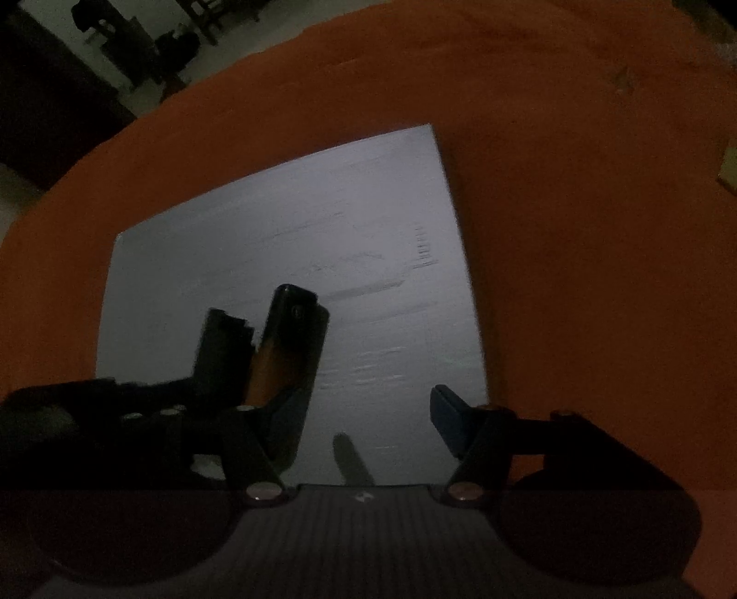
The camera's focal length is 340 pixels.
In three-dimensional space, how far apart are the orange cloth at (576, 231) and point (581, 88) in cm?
Roughly 16.7 cm
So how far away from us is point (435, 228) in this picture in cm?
Roughly 19.3 cm
